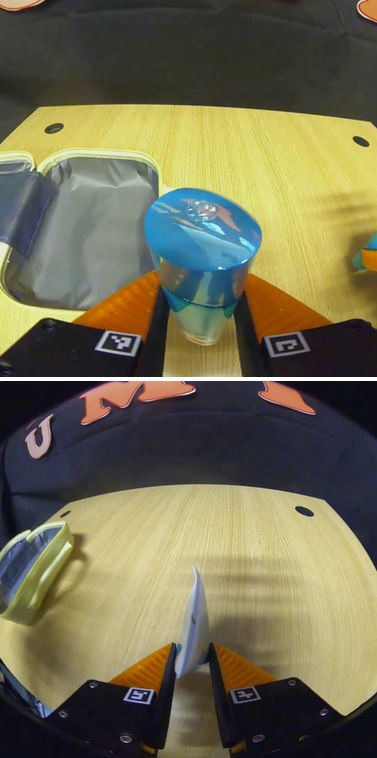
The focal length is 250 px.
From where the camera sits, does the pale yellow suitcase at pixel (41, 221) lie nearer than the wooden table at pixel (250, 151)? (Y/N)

Y.

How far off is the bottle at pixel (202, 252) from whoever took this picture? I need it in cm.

About 8.2 cm from the camera.

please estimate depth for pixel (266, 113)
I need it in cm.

Its depth is about 61.7 cm.

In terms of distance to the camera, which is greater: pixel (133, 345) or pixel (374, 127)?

The more distant is pixel (374, 127).

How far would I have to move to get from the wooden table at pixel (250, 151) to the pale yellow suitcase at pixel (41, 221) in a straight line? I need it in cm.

Roughly 41.9 cm in a straight line.

